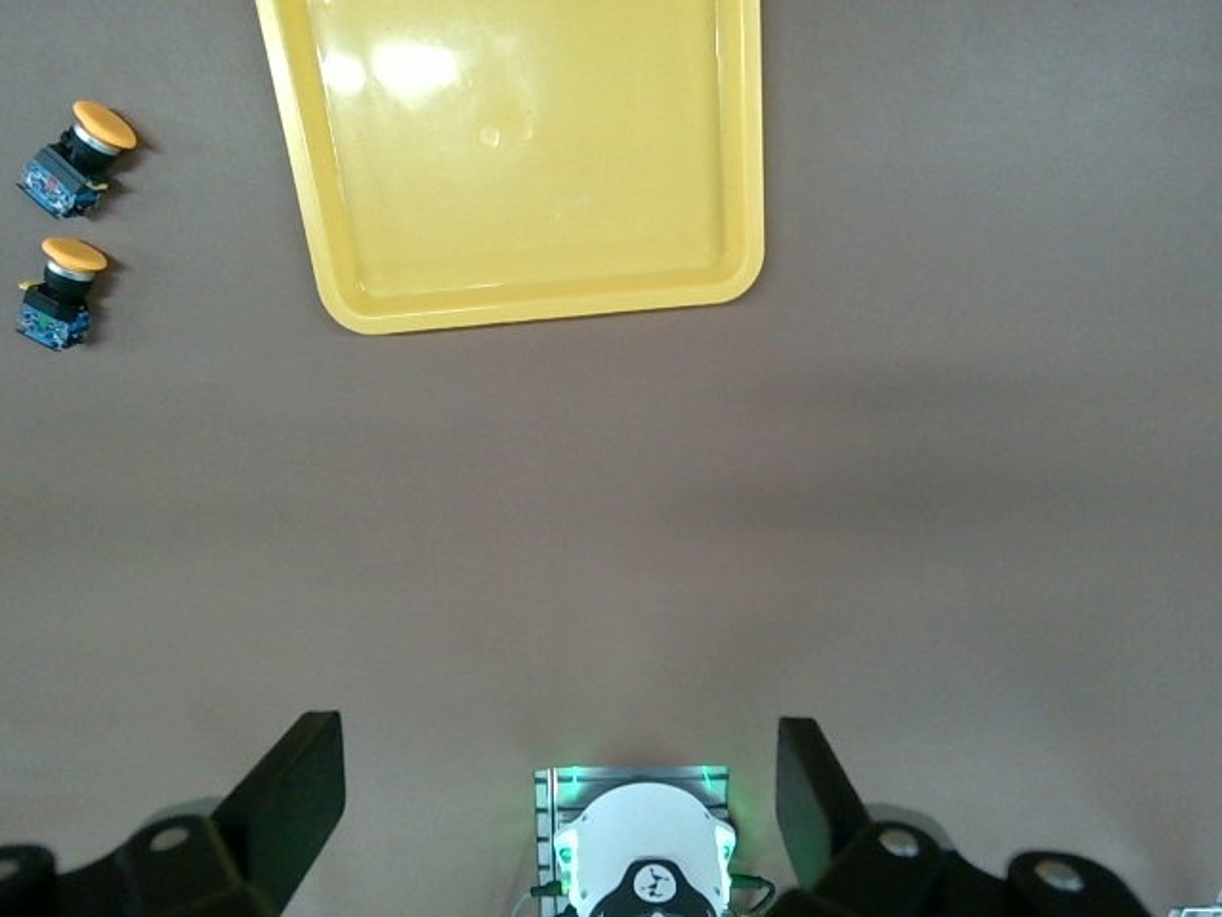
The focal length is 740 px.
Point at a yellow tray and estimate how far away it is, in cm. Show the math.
Position in the image: (526, 153)
Edges: (292, 168), (762, 159)
Size in pixels = √((762 - 292)² + (168 - 159)²) = 470 px
Real size ≈ 33.8 cm
Distance from the camera = focal length · real size / size in pixels = 740 · 33.8 / 470 = 53.2 cm
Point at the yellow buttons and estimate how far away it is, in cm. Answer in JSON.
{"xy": [60, 293], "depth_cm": 54.7}
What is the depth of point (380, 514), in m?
0.638
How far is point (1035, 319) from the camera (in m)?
0.595
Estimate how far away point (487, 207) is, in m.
0.560
